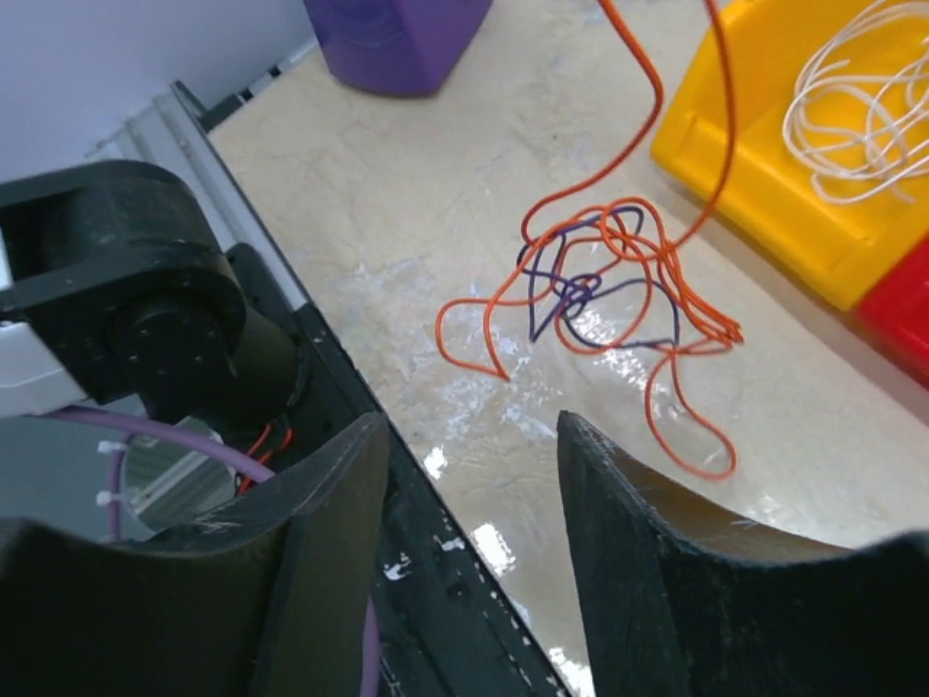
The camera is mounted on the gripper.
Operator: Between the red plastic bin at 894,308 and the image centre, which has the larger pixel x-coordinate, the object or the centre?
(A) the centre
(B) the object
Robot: B
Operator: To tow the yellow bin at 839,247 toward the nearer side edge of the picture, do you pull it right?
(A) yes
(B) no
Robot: A
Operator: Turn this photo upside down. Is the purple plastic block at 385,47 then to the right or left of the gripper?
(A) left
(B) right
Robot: B
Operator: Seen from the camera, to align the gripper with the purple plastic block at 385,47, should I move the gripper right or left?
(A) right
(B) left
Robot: B
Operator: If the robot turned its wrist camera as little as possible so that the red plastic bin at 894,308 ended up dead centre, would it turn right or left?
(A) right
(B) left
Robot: A
